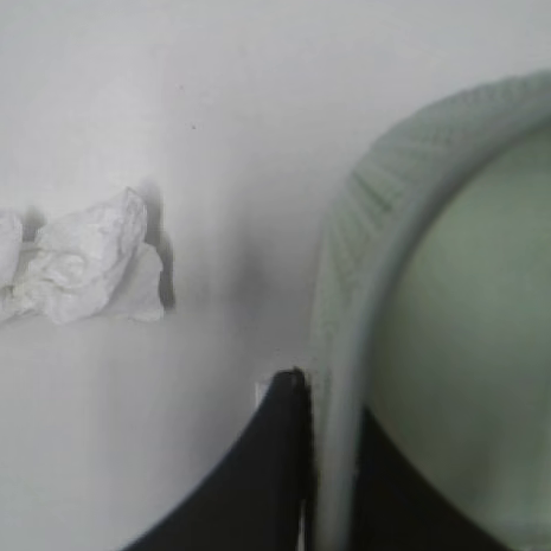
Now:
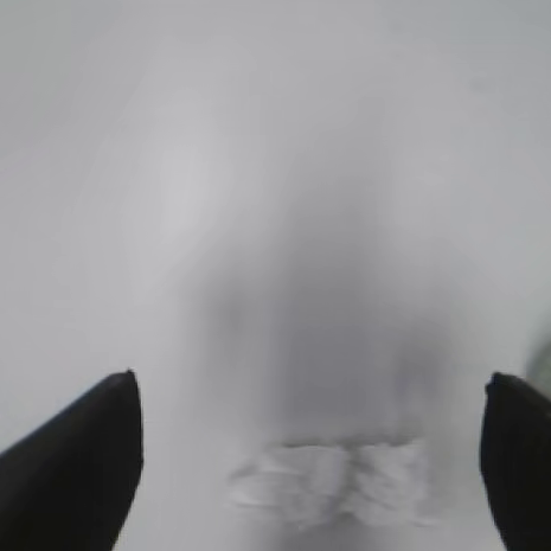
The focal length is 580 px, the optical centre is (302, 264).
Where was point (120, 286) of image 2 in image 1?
out of view
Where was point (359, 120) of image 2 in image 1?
out of view
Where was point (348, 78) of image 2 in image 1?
out of view
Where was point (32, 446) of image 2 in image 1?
on the gripper
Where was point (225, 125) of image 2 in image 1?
out of view
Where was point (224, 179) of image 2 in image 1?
out of view
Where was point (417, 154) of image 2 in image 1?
out of view
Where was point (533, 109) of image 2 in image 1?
out of view
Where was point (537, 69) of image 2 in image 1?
out of view
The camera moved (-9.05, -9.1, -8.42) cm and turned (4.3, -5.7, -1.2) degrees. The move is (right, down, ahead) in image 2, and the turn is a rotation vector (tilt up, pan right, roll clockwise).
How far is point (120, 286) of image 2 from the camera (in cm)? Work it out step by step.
Same point in image 1: out of view, so can't triangulate
Depth by eye ~ 27.9 cm
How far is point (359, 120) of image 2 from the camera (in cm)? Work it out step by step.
Same point in image 1: out of view, so can't triangulate
Depth by eye ~ 28.1 cm
